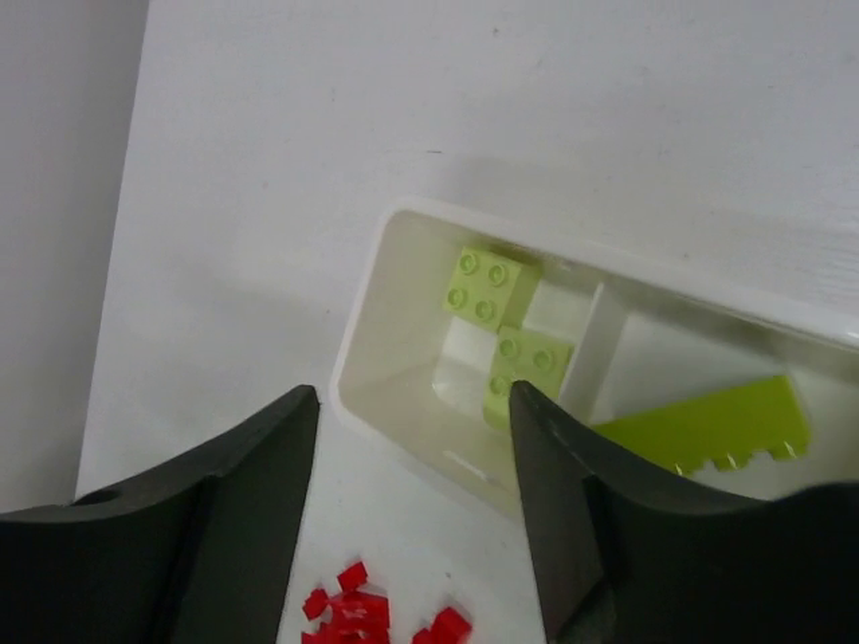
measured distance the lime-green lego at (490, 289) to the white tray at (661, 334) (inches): 3
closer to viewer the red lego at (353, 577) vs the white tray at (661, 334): white tray
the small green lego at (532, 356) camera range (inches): 8
